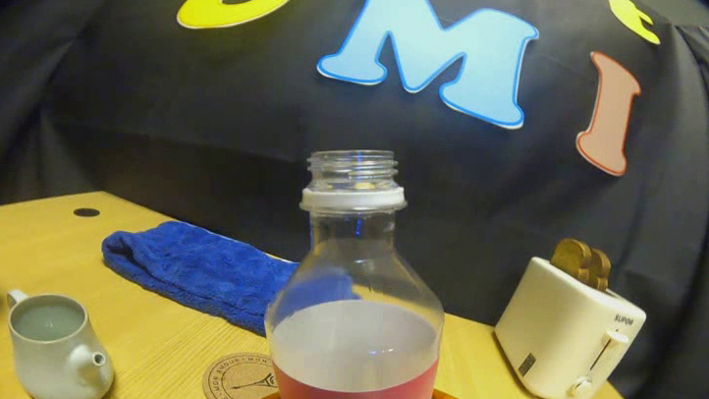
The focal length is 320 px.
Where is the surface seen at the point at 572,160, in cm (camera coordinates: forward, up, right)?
(46.8, 10.0, 38.4)

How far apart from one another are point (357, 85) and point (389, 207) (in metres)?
0.485

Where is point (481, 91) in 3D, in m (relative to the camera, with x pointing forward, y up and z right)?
(0.488, 0.220, 0.214)

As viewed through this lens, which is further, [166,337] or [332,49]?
[332,49]

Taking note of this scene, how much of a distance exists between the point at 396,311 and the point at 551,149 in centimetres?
53.4

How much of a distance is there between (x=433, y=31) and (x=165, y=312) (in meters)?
0.642

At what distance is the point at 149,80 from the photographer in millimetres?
554

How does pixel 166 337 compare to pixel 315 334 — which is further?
pixel 166 337

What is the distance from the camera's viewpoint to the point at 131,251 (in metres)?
0.349

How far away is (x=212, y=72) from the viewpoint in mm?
554

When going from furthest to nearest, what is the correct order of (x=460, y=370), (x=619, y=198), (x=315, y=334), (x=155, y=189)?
1. (x=155, y=189)
2. (x=619, y=198)
3. (x=460, y=370)
4. (x=315, y=334)

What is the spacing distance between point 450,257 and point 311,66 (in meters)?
0.449

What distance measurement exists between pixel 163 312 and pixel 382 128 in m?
0.433

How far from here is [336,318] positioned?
7.5cm

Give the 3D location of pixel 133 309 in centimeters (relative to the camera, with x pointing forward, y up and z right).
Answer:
(26.0, -12.0, -24.1)

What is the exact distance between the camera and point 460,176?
0.494 meters

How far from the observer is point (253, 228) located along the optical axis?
0.550 m

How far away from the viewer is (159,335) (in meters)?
0.235

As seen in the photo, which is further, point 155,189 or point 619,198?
point 155,189

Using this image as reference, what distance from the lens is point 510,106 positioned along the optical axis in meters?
0.482

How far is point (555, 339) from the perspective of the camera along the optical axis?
26.3 cm

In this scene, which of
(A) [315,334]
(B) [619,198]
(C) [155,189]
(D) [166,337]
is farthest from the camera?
(C) [155,189]

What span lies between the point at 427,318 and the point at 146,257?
15.16 inches
